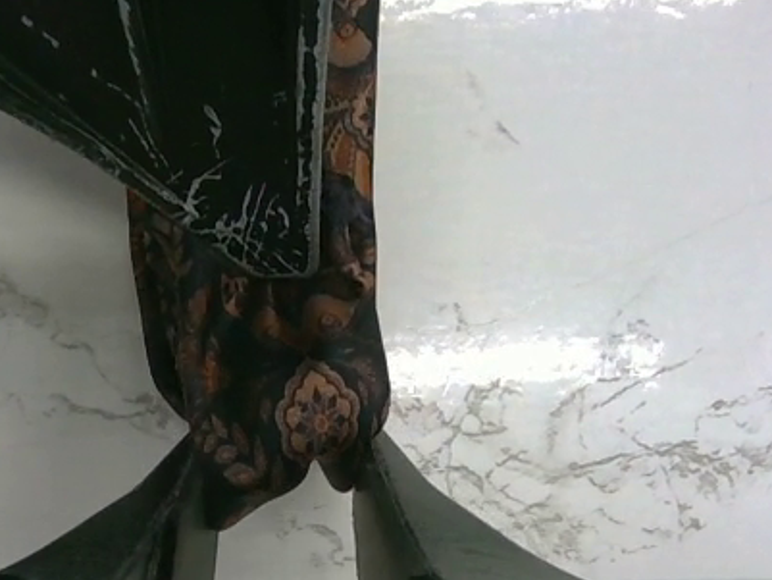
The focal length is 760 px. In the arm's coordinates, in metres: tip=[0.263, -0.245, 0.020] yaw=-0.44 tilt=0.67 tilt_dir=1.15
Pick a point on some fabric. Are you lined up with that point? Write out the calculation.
Fabric: pixel (272, 365)
Where the gripper would land, going straight down: (285, 442)
Offset right in the picture ≈ -0.002 m
Offset up in the picture ≈ 0.020 m
Picture right, in the arm's axes = (cos(yaw), sin(yaw)) = (cos(-0.44), sin(-0.44)) = (0.905, -0.426)
Picture up, in the arm's axes = (-sin(yaw), cos(yaw)) = (0.426, 0.905)
Move = offset right × picture right + offset up × picture up = -0.002 × (0.905, -0.426) + 0.020 × (0.426, 0.905) = (0.007, 0.019) m
Target = tip + move = (0.263, -0.245) + (0.007, 0.019) = (0.270, -0.226) m
Distance to move = √(0.007² + 0.019²) = 0.02025 m
Lined up (within 0.02 m)? 0.02025 ≥ 0.02, so no
